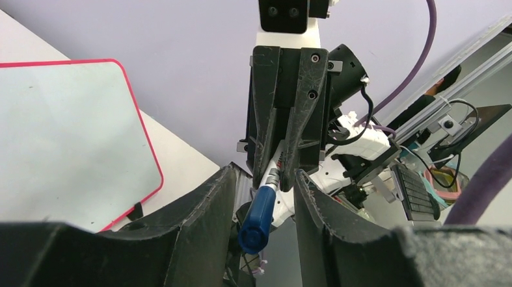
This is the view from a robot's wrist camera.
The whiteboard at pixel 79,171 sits 0.42 m from the gripper's fingertips.
